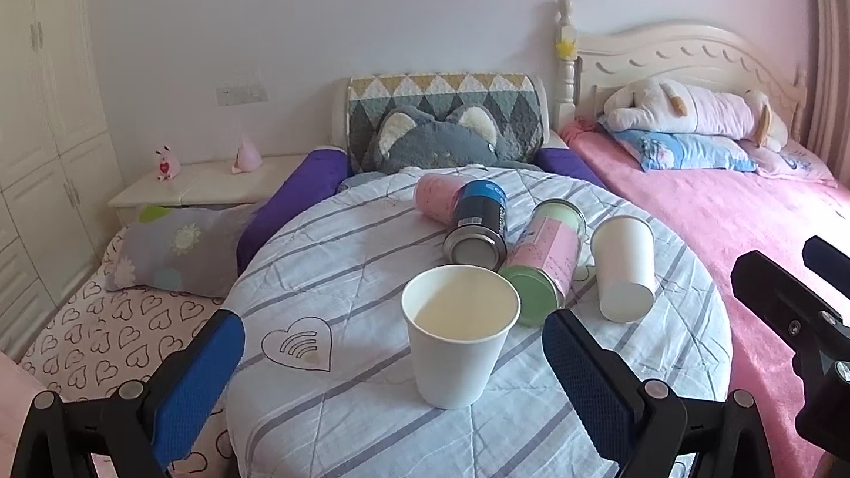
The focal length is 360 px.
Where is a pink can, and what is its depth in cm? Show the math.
Position in the image: (436, 191)
Edges: (427, 216), (449, 174)
Span in the image = √((449 - 427)² + (216 - 174)²) = 47 px
Physical span ≈ 5.9 cm
Depth = focal length × physical span / span in the image = 360 × 5.9 / 47 = 45.2 cm
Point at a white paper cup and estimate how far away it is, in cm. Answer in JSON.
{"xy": [462, 310], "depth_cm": 24.4}
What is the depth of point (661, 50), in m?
1.071
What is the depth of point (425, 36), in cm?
122.7
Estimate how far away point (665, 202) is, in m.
0.730
